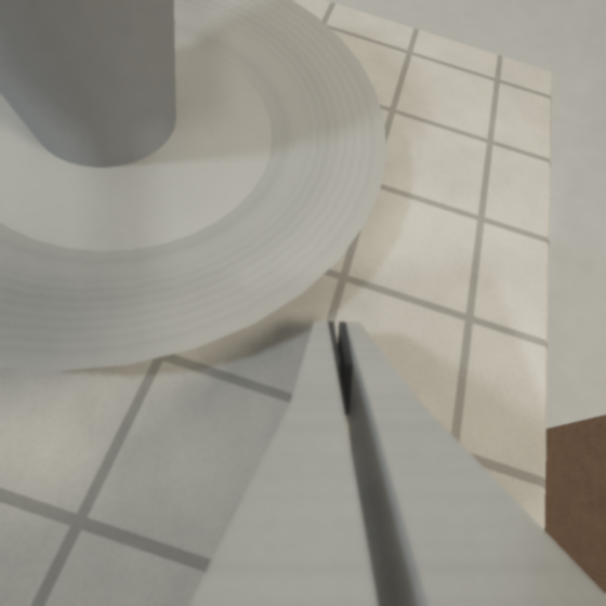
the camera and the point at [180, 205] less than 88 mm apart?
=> nope
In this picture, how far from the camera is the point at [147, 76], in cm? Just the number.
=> 11.4
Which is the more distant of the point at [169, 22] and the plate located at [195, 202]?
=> plate located at [195, 202]
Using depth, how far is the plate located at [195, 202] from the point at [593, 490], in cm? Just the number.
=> 62.5
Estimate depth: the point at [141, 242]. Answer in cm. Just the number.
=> 12.5
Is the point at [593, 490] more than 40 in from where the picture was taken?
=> nope
